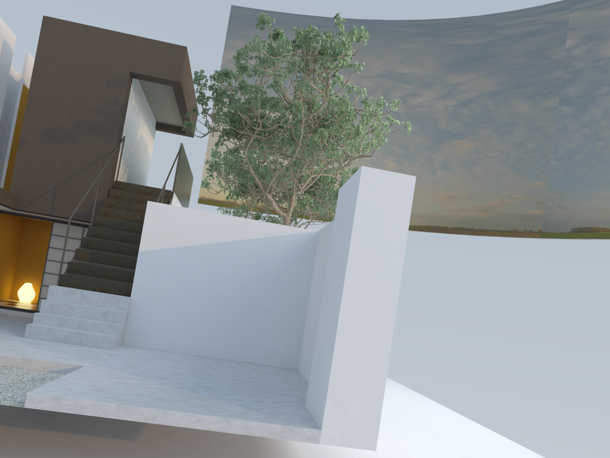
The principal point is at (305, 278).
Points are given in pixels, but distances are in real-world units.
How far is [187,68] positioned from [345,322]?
28.3 feet

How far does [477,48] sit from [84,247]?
18.2 meters

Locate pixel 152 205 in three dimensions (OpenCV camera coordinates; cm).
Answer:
(-237, -114, 816)

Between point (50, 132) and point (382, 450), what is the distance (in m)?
8.32

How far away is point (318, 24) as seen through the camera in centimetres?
2285

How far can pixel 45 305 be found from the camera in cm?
755

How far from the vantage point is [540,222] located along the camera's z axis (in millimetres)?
18690

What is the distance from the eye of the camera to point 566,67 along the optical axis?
744 inches

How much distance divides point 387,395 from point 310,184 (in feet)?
17.8

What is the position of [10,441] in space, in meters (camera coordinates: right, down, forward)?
(-2.88, 1.59, 5.14)

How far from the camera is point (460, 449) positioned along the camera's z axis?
796 centimetres

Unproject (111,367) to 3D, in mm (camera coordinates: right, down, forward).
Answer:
(-2152, 979, 5836)

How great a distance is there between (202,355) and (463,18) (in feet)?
63.4

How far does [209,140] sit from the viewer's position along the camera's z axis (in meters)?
22.7

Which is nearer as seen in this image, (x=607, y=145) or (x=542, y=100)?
(x=607, y=145)

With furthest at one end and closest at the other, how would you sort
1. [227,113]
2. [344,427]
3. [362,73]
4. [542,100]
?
1. [362,73]
2. [542,100]
3. [227,113]
4. [344,427]

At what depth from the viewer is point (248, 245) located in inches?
328

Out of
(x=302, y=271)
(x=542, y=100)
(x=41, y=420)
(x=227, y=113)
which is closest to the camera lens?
(x=41, y=420)

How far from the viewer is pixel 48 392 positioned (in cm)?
416

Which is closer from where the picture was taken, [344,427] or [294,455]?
[344,427]

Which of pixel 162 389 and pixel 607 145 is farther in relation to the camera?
pixel 607 145

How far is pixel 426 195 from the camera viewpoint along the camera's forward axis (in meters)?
21.1

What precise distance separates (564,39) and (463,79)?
12.2 feet
